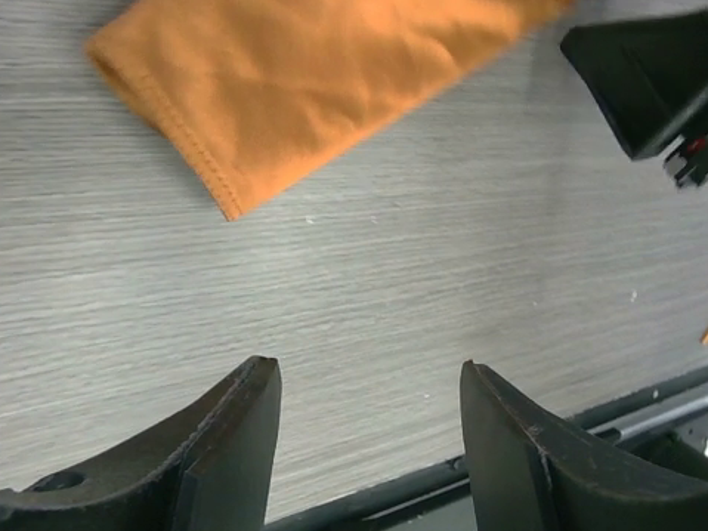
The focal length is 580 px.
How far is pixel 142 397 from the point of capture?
0.255 m

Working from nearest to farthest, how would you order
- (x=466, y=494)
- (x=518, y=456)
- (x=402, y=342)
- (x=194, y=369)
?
(x=518, y=456) < (x=194, y=369) < (x=402, y=342) < (x=466, y=494)

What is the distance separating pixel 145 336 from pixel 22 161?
82mm

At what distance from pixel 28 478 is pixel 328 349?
143 mm

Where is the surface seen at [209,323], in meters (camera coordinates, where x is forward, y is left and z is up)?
(0.259, 0.064, -0.026)

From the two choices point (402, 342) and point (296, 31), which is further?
point (402, 342)

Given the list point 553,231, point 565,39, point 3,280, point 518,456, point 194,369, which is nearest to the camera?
point 518,456

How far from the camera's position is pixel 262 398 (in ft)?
0.410

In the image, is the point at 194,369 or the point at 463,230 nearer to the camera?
the point at 194,369

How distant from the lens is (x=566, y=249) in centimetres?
36.7

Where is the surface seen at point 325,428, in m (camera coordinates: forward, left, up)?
(0.317, 0.015, -0.090)

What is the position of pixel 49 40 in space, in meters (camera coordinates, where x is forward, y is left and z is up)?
(0.196, 0.099, 0.073)

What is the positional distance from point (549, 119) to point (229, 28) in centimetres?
19.1

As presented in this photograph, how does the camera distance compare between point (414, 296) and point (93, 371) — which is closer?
point (93, 371)

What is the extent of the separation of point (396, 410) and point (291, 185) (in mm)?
155

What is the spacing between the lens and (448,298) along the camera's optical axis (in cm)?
32.9

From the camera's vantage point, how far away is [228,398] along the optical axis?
0.110 m

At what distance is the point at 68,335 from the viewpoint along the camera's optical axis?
0.230 metres

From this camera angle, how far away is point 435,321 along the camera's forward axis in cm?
33.0

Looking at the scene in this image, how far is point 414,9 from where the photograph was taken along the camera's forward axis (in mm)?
233

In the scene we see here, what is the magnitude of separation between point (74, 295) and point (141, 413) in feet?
0.208

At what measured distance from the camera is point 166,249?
0.782 ft

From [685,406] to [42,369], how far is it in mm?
553
